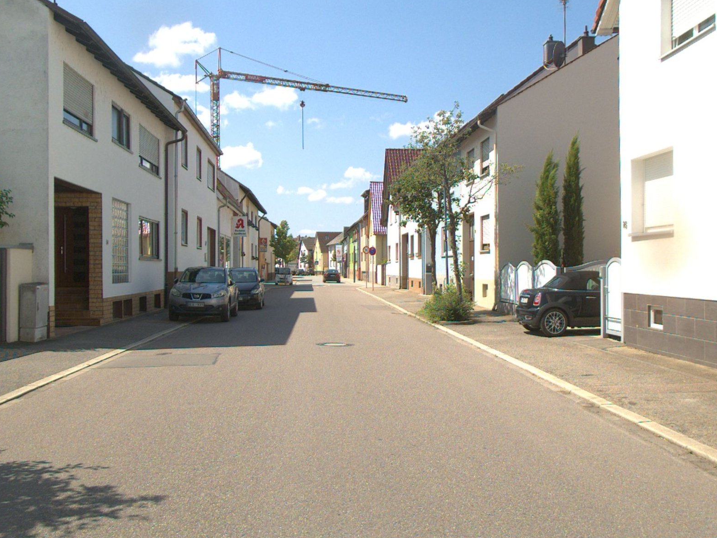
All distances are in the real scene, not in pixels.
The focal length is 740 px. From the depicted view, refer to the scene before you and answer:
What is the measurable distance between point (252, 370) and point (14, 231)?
7.45m

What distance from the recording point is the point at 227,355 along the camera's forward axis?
13154 mm

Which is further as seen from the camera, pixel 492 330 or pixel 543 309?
pixel 492 330

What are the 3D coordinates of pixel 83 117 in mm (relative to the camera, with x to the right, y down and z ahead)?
(-6657, -3498, 17793)

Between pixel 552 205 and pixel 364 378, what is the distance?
14.8 metres

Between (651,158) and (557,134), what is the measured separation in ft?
42.1

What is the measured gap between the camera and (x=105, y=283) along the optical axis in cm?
1935

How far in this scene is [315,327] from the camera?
1941 cm

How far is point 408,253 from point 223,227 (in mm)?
12306

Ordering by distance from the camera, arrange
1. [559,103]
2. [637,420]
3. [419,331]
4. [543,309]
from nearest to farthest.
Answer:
1. [637,420]
2. [543,309]
3. [419,331]
4. [559,103]

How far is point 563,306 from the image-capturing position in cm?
1705

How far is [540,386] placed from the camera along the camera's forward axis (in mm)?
9914

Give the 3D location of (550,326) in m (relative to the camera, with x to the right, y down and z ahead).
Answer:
(4.37, 1.24, 16.92)

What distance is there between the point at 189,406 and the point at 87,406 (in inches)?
47.3

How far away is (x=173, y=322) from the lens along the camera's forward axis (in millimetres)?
20905

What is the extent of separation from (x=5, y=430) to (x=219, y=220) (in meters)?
33.9

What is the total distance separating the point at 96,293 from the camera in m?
19.3

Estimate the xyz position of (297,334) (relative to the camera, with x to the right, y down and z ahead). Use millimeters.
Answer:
(-1404, 1444, 17193)

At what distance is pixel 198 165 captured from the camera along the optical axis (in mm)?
34242

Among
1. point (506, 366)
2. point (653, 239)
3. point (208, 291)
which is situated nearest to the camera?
point (506, 366)

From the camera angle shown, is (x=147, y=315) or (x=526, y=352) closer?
(x=526, y=352)

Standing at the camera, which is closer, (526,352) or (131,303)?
(526,352)

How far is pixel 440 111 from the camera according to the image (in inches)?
835
